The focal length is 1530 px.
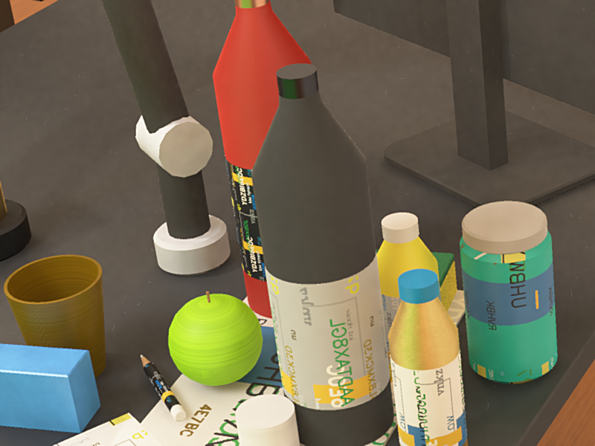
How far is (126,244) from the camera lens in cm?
160.0

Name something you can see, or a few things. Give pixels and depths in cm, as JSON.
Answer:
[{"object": "pen", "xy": [163, 390], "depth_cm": 131.8}, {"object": "bottle", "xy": [426, 366], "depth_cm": 114.7}]

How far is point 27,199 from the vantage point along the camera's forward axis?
1.730 meters

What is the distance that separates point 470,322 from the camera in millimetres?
1280

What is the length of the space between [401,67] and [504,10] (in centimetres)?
40.0

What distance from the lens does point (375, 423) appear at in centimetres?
122.8

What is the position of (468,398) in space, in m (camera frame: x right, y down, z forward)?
(0.142, 0.146, 1.276)

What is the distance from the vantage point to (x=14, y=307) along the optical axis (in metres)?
1.331

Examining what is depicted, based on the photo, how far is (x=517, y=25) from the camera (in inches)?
60.91

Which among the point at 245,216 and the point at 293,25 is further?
the point at 293,25

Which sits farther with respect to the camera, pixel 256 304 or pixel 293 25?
pixel 293 25

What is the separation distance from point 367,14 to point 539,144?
0.265 metres

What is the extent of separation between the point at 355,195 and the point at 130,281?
0.449 m

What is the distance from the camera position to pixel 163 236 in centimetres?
153.1

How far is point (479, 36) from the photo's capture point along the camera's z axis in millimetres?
1563

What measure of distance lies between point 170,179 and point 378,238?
22.1 cm

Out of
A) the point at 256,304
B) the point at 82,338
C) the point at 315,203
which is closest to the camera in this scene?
the point at 315,203

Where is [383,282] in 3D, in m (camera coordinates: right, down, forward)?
(0.071, 0.050, 1.266)
